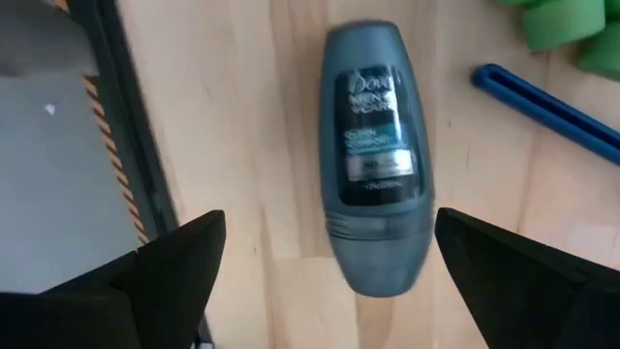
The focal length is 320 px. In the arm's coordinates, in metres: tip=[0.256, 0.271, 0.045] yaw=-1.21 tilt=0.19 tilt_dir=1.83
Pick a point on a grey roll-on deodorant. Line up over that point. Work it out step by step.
Grey roll-on deodorant: pixel (374, 154)
Spot straight below the gripper: (342, 210)
Offset right in the picture: about 0.011 m
Offset up in the picture: about 0.023 m
Picture right, in the arm's axes = (cos(yaw), sin(yaw)) = (cos(-1.21), sin(-1.21)) = (0.353, -0.936)
Picture up, in the arm's axes = (-sin(yaw), cos(yaw)) = (0.936, 0.353)
Move = offset right * picture right + offset up * picture up = 0.011 * (0.353, -0.936) + 0.023 * (0.936, 0.353) = (0.025, -0.002) m
New position = tip + move = (0.256, 0.271) + (0.025, -0.002) = (0.281, 0.269) m
Length of the move = sqrt(0.025^2 + (-0.002)^2) = 0.025 m
Already lined up (within 0.02 m)? 0.025 >= 0.02, so no
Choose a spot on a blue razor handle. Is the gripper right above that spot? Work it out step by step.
Blue razor handle: pixel (542, 111)
Spot straight below the gripper: (342, 210)
Offset right in the picture: about 0.079 m
Offset up in the picture: about 0.036 m
Picture right, in the arm's axes = (cos(yaw), sin(yaw)) = (cos(-1.21), sin(-1.21)) = (0.353, -0.936)
Picture up, in the arm's axes = (-sin(yaw), cos(yaw)) = (0.936, 0.353)
Move = offset right * picture right + offset up * picture up = 0.079 * (0.353, -0.936) + 0.036 * (0.936, 0.353) = (0.062, -0.061) m
New position = tip + move = (0.256, 0.271) + (0.062, -0.061) = (0.318, 0.210) m
Length of the move = sqrt(0.062^2 + (-0.061)^2) = 0.087 m
Lined up (within 0.02 m)? 0.087 >= 0.02, so no
